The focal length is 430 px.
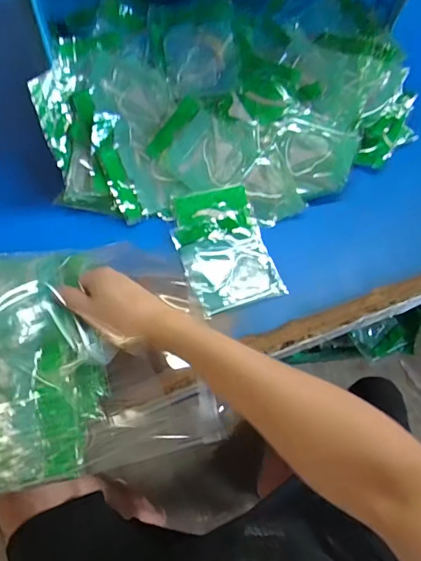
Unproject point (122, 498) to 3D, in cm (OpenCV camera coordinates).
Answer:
(-17.1, 42.5, 84.5)

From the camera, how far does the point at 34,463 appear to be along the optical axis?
0.385m

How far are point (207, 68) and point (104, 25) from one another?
15.5cm

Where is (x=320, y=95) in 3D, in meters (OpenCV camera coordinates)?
(0.164, -0.275, 0.646)

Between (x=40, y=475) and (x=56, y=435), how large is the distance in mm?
37

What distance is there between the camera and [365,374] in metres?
1.259

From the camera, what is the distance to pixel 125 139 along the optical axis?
0.594 m

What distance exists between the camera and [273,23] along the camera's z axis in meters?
0.654

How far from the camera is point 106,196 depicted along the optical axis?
58.8cm

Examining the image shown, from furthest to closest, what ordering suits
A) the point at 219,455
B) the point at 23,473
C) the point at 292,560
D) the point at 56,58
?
the point at 219,455
the point at 56,58
the point at 292,560
the point at 23,473

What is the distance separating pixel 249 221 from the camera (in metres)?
0.590

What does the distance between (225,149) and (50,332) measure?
354mm

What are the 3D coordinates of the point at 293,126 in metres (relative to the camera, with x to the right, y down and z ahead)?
(0.118, -0.219, 0.621)

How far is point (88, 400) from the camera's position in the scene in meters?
0.419

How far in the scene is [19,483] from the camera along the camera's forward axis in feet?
1.264

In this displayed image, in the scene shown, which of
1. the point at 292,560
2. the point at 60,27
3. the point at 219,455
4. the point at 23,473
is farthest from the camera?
the point at 219,455

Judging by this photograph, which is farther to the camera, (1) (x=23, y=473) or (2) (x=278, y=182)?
(2) (x=278, y=182)

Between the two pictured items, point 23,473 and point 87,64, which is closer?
point 23,473

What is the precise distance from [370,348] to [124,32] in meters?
0.744

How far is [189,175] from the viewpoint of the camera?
23.73 inches

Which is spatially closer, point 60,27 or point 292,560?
point 292,560

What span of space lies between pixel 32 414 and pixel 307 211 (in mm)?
419

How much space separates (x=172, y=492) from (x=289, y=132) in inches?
34.78
